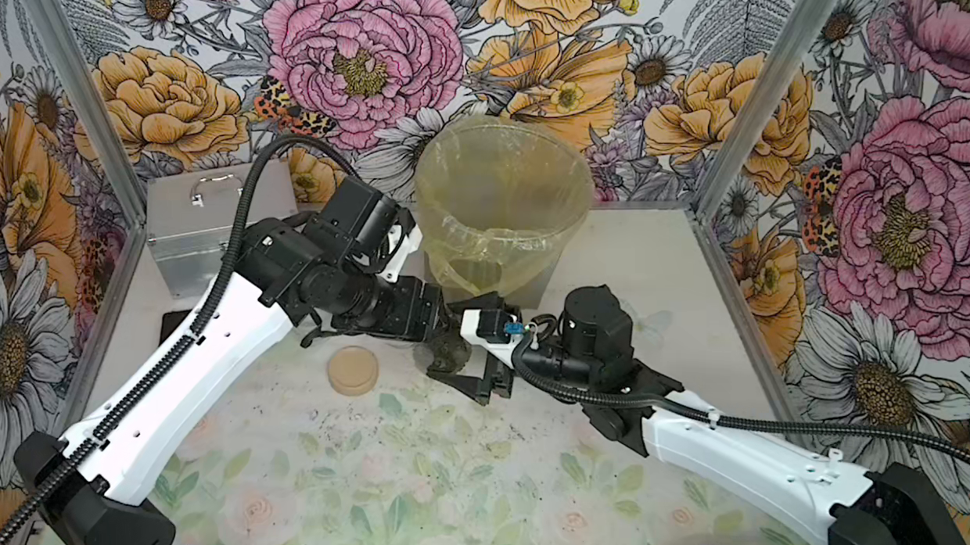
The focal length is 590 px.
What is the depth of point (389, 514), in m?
0.848
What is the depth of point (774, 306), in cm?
105.6
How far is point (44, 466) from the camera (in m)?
0.418
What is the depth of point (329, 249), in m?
0.535
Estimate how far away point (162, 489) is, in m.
0.865
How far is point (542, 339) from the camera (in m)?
0.691
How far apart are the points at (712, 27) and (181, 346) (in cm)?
97.6
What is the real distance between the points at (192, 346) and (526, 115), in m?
0.834
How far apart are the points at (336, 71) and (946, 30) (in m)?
0.842
